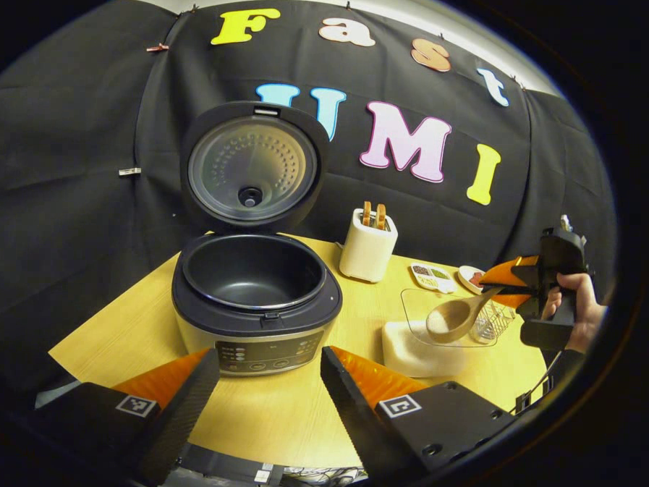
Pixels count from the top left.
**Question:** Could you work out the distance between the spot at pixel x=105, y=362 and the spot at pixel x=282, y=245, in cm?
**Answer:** roughly 39.5 cm

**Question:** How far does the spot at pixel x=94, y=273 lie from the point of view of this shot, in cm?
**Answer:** roughly 53.5 cm

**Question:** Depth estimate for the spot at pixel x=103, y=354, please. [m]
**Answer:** roughly 0.196 m

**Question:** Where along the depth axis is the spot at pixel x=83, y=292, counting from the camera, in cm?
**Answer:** roughly 47.5 cm

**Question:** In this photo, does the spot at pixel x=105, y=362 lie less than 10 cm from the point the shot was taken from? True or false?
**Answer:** false

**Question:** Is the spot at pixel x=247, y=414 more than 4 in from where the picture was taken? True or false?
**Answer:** true

